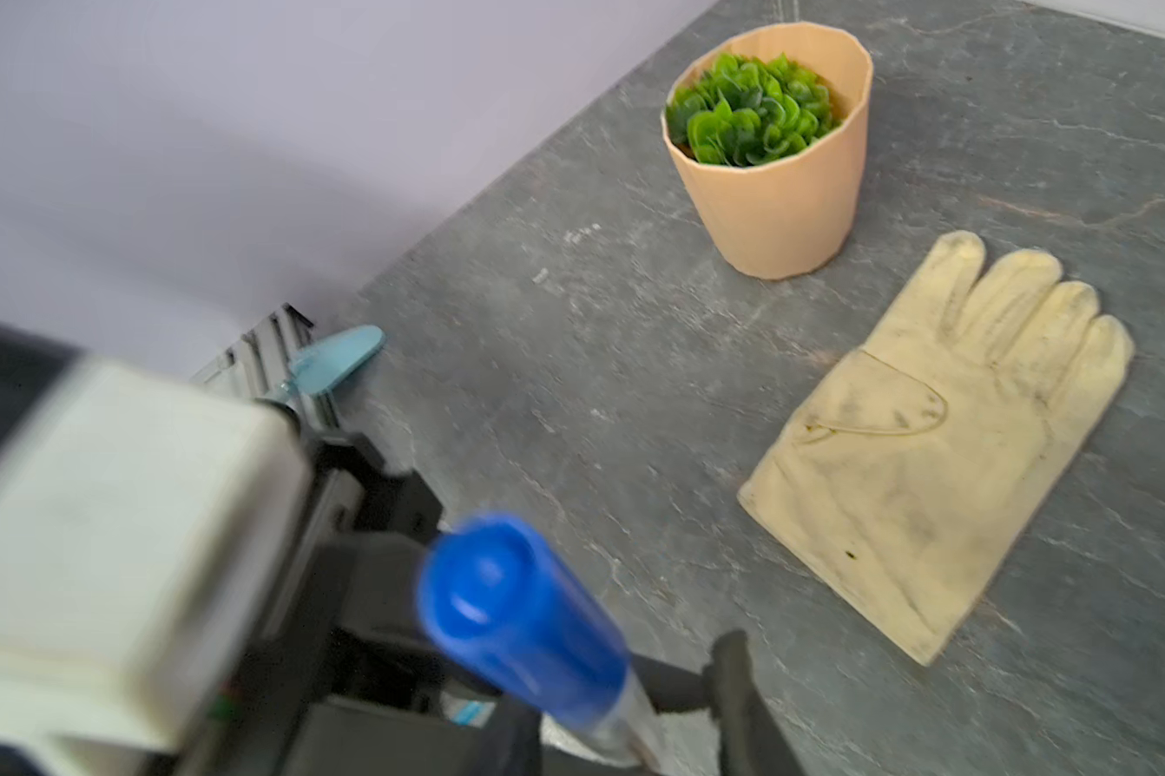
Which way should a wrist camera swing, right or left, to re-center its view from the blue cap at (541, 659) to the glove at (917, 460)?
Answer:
right
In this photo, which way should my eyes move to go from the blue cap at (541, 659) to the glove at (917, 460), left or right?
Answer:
right
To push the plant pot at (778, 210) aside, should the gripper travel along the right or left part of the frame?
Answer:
right
